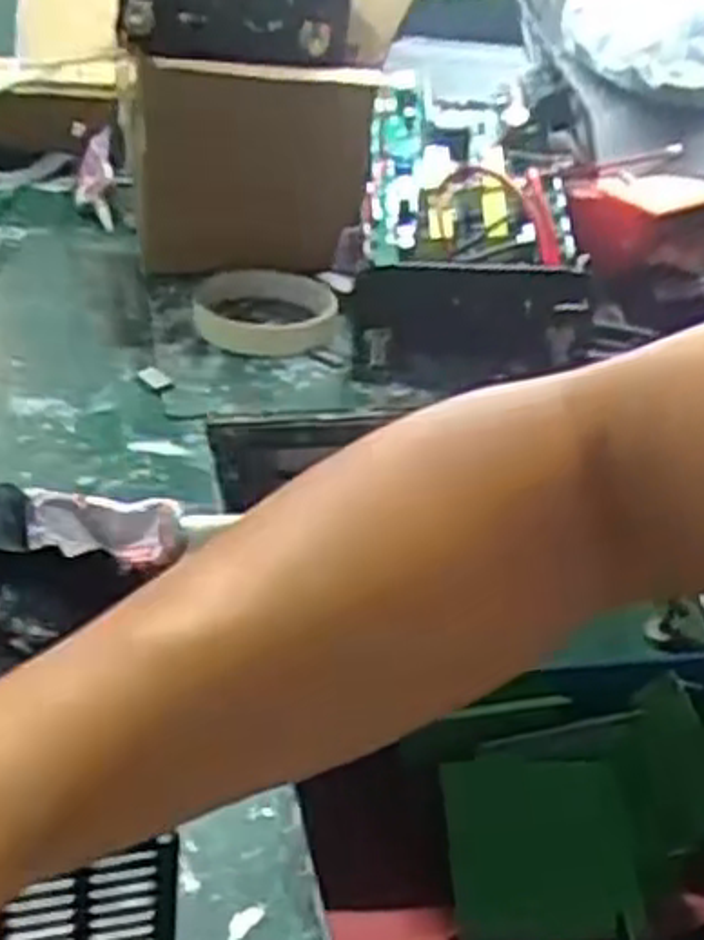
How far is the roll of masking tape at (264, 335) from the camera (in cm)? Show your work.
Opposite edges: (192, 313), (339, 313)
True size: about 8.9 cm
Size in the image = 339 - 192 = 147 px
Focal length: about 1180 px
Depth = focal length * true size / size in the image = 1180 * 8.9 / 147 = 71.4 cm
